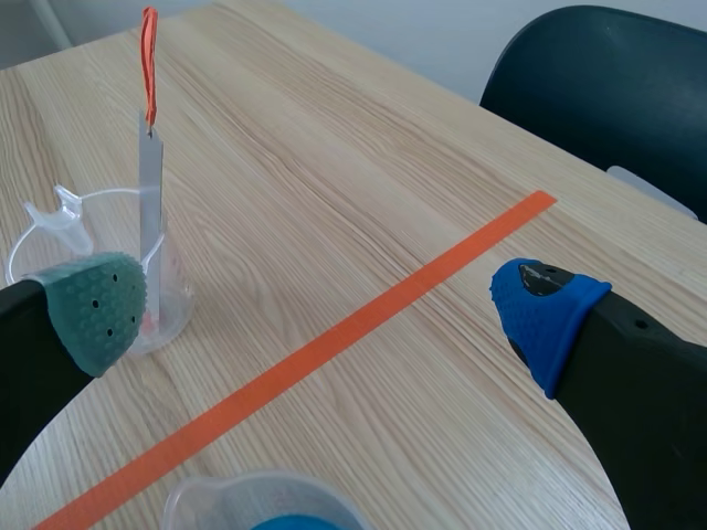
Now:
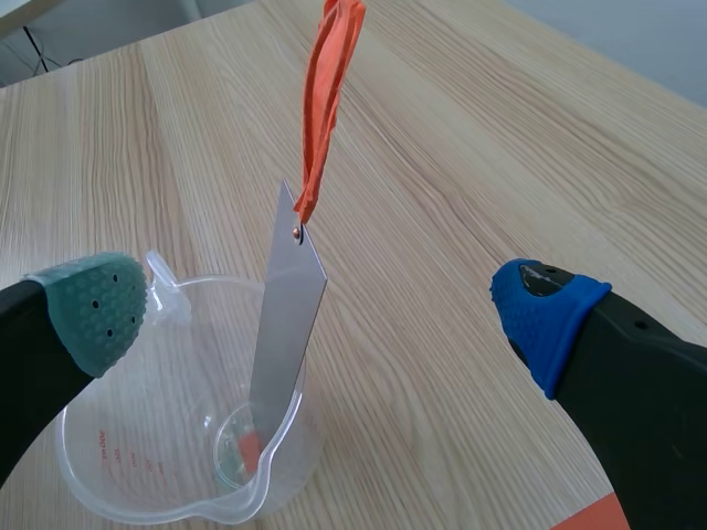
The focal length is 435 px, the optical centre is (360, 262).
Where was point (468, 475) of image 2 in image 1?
[292, 307]
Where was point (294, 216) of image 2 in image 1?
[146, 124]
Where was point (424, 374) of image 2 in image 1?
[265, 261]
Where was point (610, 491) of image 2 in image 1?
[374, 299]
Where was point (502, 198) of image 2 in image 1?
[319, 155]
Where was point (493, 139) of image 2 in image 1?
[315, 120]
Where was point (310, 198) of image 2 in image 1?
[152, 109]
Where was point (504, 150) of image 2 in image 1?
[322, 126]
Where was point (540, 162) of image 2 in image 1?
[346, 131]
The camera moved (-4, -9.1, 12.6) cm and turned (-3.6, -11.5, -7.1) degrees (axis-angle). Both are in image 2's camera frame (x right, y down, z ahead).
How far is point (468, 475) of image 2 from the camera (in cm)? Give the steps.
Match in image 1: (292, 307)
Lens distortion: small
Without the rotation = (292, 307) rotated by (3.6, 11.5, 7.1) degrees = (377, 276)
Disparity in y = 276 − 475 = -199 px
Pixels from centre = 276 − 262 = 14 px
Depth = (focal length × move down − pixels from centre × move ahead) ÷ disparity = (435 × (-9.1) − 14 × 12.6) ÷ (-199) = (-3958.5 − 176.4) ÷ (-199) = -4134.9 ÷ (-199) = 20.8 cm
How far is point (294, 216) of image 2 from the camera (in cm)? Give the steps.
Match in image 1: (146, 124)
Lens distortion: small
Without the rotation = (146, 124) rotated by (3.6, 11.5, 7.1) degrees = (261, 85)
Disparity in y = 85 − 216 = -131 px
Pixels from centre = 85 − 262 = -177 px
Depth = (focal length × move down − pixels from centre × move ahead) ÷ disparity = (435 × (-9.1) − (-177) × 12.6) ÷ (-131) = (-3958.5 − (-2230.2)) ÷ (-131) = -1728.3 ÷ (-131) = 13.2 cm
